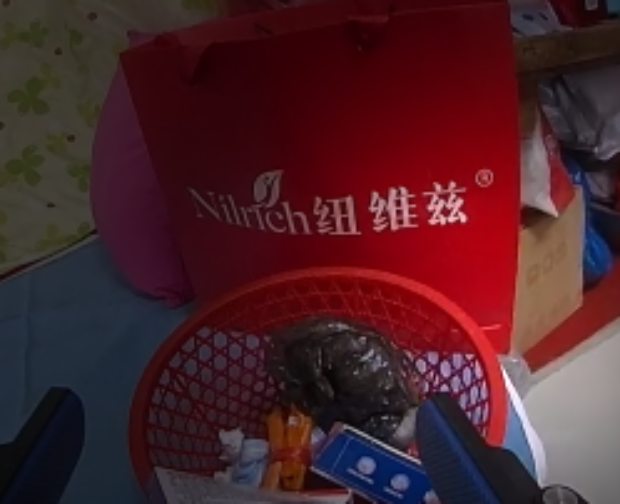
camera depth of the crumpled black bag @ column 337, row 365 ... 33.9 centimeters
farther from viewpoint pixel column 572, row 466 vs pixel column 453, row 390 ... pixel column 572, row 466
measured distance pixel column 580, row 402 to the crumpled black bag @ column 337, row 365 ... 82.6 centimeters
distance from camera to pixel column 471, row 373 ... 33.8 centimeters
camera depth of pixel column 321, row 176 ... 40.5 centimeters
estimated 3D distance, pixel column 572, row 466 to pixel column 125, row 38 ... 117.2 centimeters
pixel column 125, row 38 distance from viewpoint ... 87.6 centimeters
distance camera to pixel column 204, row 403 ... 39.1 centimeters
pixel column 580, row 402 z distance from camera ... 91.5 centimeters
